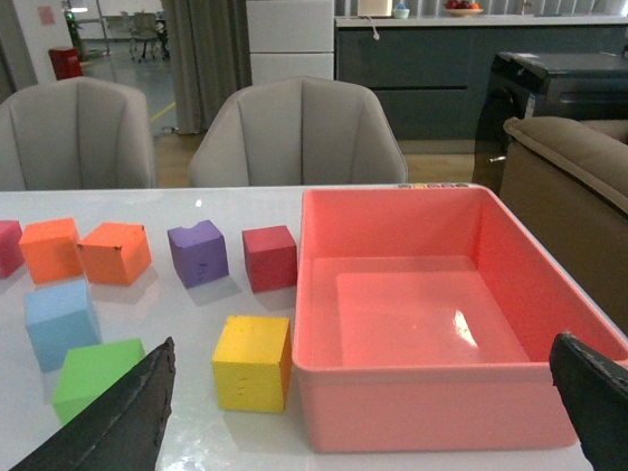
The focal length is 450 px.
Q1. depth from camera for point (66, 366)
A) 626 mm
B) 1082 mm
C) 362 mm
A1. C) 362 mm

Q2. How much depth separates point (178, 382) from point (301, 157)?
A) 642 mm
B) 388 mm
A2. A) 642 mm

Q3. Tell me how much more distant point (283, 228) is than point (610, 361).
A) 228 mm
B) 493 mm
A3. B) 493 mm

Q4. How far is point (610, 361) located from point (60, 225)?
A) 4354 mm
B) 648 mm
C) 2308 mm
D) 1223 mm
A4. B) 648 mm

Q5. Identify whichever of point (60, 225) and point (83, 111) lies farther from the camera.
A) point (83, 111)
B) point (60, 225)
A5. A) point (83, 111)

Q6. How far is point (83, 111) to point (283, 228)?
A) 345 mm
B) 72 mm
C) 752 mm
D) 158 mm
A6. C) 752 mm

Q7. How far apart, point to point, are point (301, 157) and point (66, 366)?
A) 790 mm
B) 385 mm
C) 187 mm
A7. A) 790 mm

